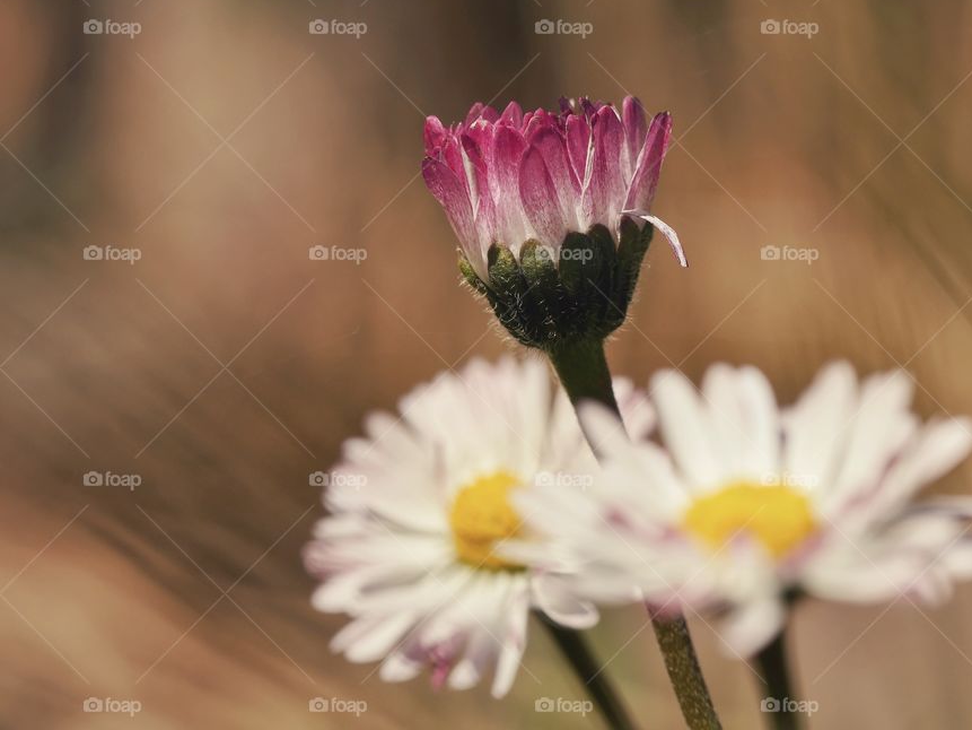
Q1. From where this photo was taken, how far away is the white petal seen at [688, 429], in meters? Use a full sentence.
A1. Relative to the camera, the white petal seen at [688, 429] sits at a depth of 0.082 m.

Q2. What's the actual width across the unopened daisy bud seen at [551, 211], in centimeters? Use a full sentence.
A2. The estimated width of the unopened daisy bud seen at [551, 211] is 1.3 cm.

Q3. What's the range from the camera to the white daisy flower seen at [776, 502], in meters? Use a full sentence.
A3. The white daisy flower seen at [776, 502] lies at roughly 0.075 m from the camera.

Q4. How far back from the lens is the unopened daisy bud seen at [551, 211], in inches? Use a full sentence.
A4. The unopened daisy bud seen at [551, 211] has a depth from the camera of 3.2 in.

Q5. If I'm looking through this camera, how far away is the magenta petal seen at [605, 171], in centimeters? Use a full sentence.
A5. Measured from the camera, the magenta petal seen at [605, 171] is 8.1 cm away.

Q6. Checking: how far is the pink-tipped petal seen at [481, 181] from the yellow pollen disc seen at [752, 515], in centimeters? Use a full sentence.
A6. Between the pink-tipped petal seen at [481, 181] and the yellow pollen disc seen at [752, 515], the distance is 2.2 cm.

